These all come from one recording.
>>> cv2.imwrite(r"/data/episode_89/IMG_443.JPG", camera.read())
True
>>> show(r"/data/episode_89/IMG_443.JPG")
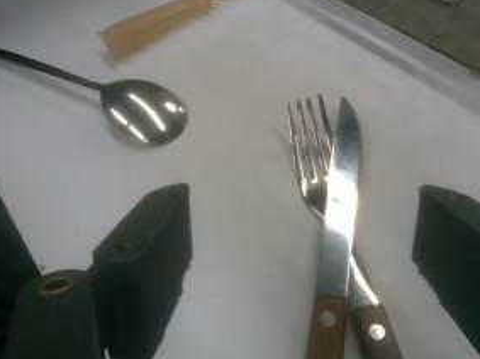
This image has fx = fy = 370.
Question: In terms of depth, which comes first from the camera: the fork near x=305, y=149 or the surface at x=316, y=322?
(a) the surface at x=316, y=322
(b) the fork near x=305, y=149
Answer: a

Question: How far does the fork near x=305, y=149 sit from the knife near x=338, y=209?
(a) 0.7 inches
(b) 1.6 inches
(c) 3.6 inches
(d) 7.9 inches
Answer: b

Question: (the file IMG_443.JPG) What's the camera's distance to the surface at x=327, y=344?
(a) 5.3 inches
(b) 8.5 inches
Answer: a

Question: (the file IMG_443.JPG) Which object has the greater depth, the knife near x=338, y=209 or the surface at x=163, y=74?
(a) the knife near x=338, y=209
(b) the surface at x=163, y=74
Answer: b

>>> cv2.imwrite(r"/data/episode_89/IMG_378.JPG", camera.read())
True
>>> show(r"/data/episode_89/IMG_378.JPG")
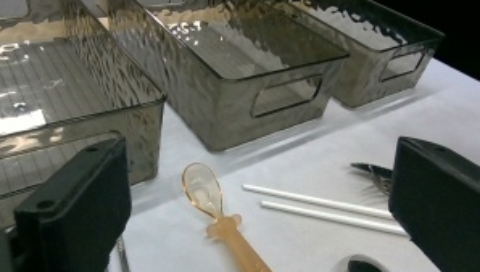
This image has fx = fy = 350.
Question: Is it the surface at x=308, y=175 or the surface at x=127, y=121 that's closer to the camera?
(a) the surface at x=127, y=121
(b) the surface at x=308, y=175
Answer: a

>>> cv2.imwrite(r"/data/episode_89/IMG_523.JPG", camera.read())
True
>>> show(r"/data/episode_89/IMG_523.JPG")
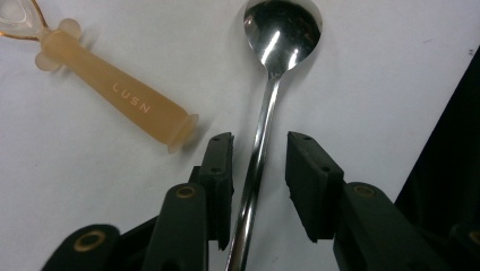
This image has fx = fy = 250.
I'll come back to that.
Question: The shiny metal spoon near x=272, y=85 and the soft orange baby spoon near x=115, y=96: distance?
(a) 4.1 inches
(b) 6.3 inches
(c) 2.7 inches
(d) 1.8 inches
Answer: c

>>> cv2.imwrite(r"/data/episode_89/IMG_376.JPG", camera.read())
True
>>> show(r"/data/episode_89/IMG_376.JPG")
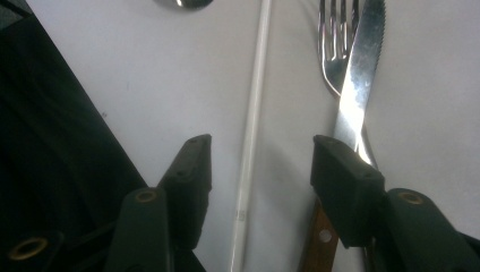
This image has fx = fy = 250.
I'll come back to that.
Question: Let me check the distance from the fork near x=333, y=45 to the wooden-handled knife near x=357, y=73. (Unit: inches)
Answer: 0.9 inches

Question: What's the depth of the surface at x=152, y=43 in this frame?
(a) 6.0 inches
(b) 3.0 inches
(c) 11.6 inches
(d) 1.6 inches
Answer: a

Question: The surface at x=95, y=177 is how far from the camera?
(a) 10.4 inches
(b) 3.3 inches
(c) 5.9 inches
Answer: c

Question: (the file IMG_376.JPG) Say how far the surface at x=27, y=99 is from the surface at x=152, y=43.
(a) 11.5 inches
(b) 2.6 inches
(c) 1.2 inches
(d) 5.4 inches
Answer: d

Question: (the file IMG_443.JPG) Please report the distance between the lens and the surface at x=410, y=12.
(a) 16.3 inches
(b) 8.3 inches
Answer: b

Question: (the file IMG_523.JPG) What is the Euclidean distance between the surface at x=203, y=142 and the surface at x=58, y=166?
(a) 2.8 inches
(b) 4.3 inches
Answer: a

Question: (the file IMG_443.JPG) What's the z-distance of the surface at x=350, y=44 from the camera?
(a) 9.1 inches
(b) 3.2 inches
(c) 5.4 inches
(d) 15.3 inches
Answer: a

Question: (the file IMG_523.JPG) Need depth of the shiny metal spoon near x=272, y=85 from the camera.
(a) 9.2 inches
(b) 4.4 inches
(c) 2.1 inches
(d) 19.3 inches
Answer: b

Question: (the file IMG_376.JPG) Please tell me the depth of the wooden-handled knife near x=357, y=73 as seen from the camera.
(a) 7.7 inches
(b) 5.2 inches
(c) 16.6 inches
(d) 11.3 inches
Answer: b

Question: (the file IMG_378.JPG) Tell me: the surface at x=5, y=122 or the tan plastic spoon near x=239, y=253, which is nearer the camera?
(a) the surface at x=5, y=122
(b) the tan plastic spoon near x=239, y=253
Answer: b

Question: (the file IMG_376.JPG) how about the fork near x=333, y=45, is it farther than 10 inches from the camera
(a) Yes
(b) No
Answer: b

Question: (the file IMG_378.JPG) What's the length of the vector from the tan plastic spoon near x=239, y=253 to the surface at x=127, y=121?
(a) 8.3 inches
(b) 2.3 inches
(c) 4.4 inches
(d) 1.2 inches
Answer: c

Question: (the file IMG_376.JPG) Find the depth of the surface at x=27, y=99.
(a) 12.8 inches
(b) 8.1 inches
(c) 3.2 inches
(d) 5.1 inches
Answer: b

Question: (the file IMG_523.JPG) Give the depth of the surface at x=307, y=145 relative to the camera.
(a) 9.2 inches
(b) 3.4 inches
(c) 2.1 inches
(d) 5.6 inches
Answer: b

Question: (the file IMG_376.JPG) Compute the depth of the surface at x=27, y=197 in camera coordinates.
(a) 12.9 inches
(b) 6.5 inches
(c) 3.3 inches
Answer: b

